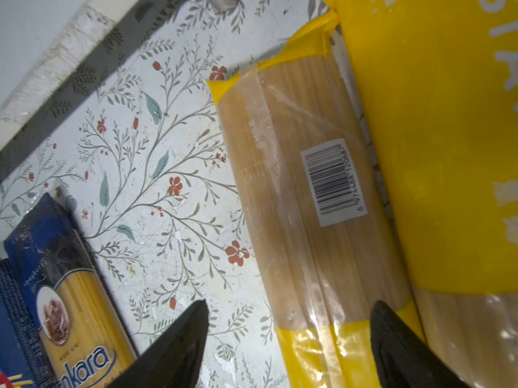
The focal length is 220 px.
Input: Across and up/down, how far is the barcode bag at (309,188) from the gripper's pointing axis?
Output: Right by 12 millimetres, up by 37 millimetres.
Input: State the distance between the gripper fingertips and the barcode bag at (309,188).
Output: Approximately 56 millimetres.
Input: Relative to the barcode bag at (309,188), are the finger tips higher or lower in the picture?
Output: Lower.
